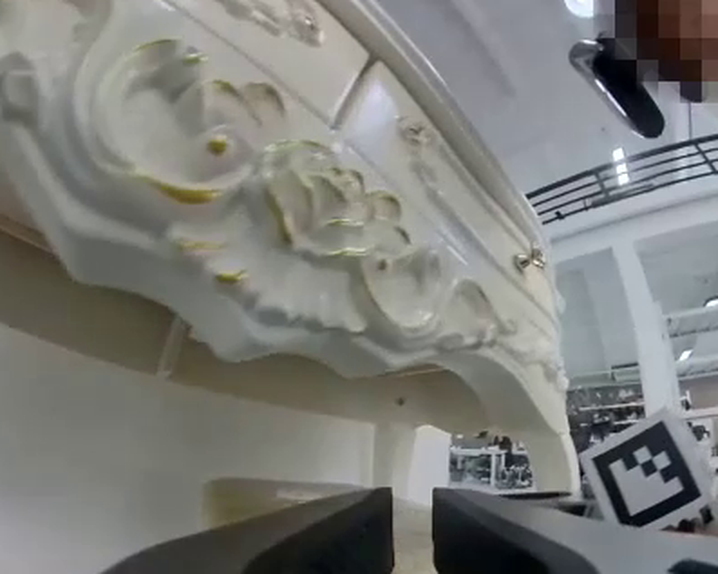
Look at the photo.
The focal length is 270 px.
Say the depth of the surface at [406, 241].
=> 115 mm
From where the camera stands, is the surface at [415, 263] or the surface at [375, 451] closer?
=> the surface at [415, 263]
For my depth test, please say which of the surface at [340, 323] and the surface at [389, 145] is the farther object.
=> the surface at [389, 145]
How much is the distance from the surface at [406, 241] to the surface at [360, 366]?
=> 54 mm
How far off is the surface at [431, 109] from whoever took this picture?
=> 204 mm
